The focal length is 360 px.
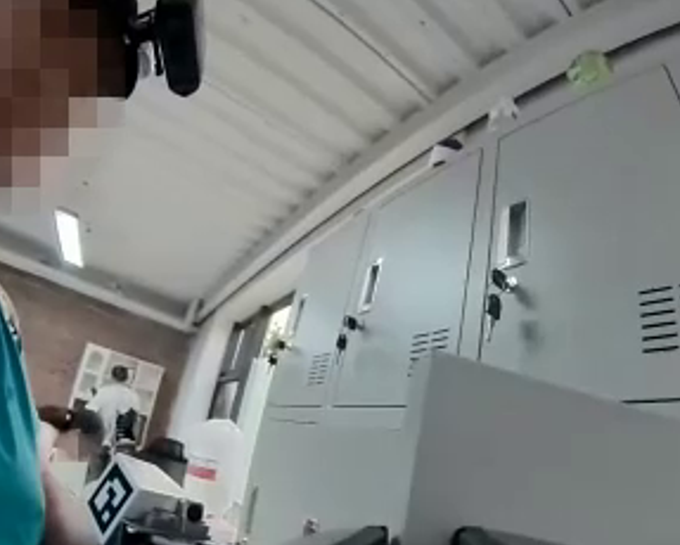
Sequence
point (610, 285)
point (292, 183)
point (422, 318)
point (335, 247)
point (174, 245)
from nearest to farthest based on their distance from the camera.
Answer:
1. point (610, 285)
2. point (422, 318)
3. point (335, 247)
4. point (292, 183)
5. point (174, 245)

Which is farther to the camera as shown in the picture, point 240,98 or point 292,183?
point 292,183

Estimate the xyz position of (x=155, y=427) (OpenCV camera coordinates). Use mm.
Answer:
(-2409, 1821, 4157)

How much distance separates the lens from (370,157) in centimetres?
195.2

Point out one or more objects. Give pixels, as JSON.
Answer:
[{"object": "open door", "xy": [586, 465]}]

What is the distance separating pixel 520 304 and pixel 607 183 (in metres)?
0.17

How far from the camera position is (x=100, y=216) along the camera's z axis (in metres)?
3.34

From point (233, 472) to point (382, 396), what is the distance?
4.190 ft

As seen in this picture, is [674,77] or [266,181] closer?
[674,77]

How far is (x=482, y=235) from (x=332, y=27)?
147.8 centimetres

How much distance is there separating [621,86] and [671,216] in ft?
0.77

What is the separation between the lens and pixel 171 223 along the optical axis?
10.740 ft

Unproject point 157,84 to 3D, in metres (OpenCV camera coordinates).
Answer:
(-1.032, -1.065, 1.944)

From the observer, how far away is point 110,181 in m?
2.83

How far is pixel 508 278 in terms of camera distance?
385 millimetres

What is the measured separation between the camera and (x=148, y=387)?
4269 mm

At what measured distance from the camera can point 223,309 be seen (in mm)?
4139

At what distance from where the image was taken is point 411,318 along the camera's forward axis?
0.50m
